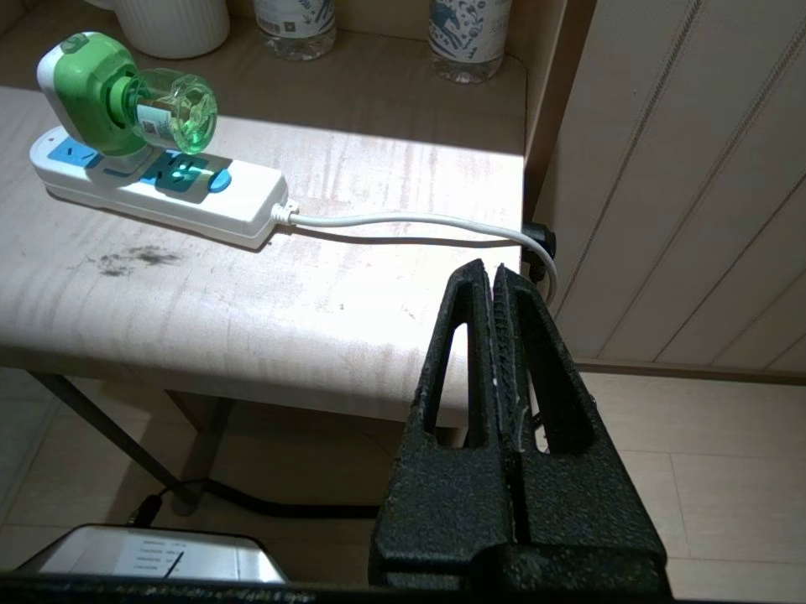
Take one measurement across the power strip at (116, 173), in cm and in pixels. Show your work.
Real span ≈ 16.8 cm
Edge pixels: (30, 153), (271, 210)
Span in the image = √((271 − 30)² + (210 − 153)²) = 248 px
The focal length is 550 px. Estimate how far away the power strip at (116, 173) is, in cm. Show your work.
Distance = focal length × real span / span in the image = 550 × 16.8 / 248 = 37.3 cm
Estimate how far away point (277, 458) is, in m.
1.129
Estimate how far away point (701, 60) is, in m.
0.570
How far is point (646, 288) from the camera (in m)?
0.953
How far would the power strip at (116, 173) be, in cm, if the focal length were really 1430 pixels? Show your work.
Distance = focal length × real span / span in the image = 1430 × 16.8 / 248 = 96.9 cm
